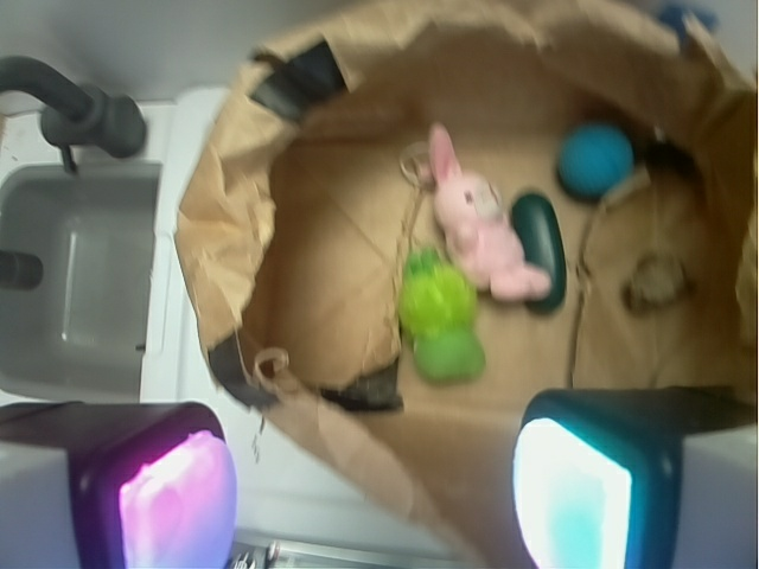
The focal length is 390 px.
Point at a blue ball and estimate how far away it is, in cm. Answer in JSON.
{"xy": [593, 161], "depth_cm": 20.8}
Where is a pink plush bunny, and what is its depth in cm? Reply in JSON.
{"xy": [480, 227], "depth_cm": 20.2}
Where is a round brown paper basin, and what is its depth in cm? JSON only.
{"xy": [227, 237], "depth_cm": 15.1}
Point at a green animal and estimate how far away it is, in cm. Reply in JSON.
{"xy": [440, 324], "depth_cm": 20.3}
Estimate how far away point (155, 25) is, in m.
0.22
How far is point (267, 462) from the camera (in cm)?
24.2
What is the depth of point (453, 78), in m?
0.20
